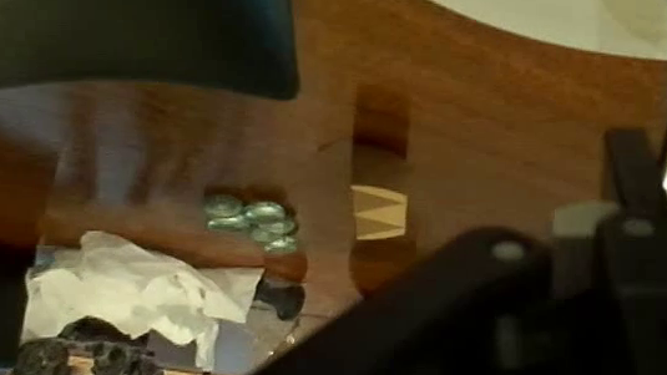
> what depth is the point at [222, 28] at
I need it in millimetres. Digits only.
248
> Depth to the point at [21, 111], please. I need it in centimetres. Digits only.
37.8
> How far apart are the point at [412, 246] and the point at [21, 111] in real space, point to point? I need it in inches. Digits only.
9.4
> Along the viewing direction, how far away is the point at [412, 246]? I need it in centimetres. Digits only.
53.9
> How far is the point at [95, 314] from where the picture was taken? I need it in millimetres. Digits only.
596
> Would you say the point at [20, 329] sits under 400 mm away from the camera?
No.
